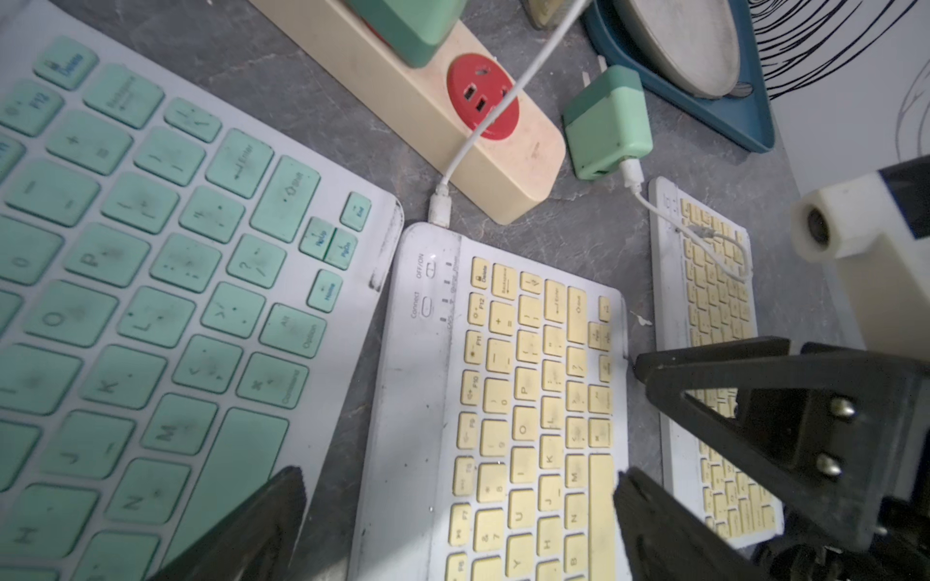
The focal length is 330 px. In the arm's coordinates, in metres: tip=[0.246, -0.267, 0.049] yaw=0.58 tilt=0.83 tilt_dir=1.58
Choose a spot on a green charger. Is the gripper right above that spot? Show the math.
Green charger: pixel (605, 115)
Going straight down, the gripper lands at: (414, 450)
Offset right in the image ~ 0.101 m
Offset up in the image ~ 0.160 m
Image right, in the arm's axes = (cos(yaw), sin(yaw)) = (cos(0.58), sin(0.58)) = (0.836, 0.548)
Image up, in the arm's axes = (-sin(yaw), cos(yaw)) = (-0.548, 0.836)
Move = offset right * image right + offset up * image up = 0.101 * (0.836, 0.548) + 0.160 * (-0.548, 0.836) = (-0.003, 0.189) m
New position = tip + move = (0.246, -0.267) + (-0.003, 0.189) = (0.243, -0.078) m
Length of the move = sqrt((-0.003)**2 + 0.189**2) = 0.189 m
Lined up (within 0.02 m)? 0.189 >= 0.02, so no
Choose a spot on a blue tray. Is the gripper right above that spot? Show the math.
Blue tray: pixel (615, 43)
Going straight down, the gripper lands at: (414, 450)
Offset right in the image ~ 0.154 m
Offset up in the image ~ 0.254 m
Image right, in the arm's axes = (cos(yaw), sin(yaw)) = (cos(0.58), sin(0.58)) = (0.836, 0.548)
Image up, in the arm's axes = (-sin(yaw), cos(yaw)) = (-0.548, 0.836)
Move = offset right * image right + offset up * image up = 0.154 * (0.836, 0.548) + 0.254 * (-0.548, 0.836) = (-0.010, 0.297) m
New position = tip + move = (0.246, -0.267) + (-0.010, 0.297) = (0.236, 0.030) m
Length of the move = sqrt((-0.010)**2 + 0.297**2) = 0.297 m
Lined up (within 0.02 m)? 0.297 >= 0.02, so no
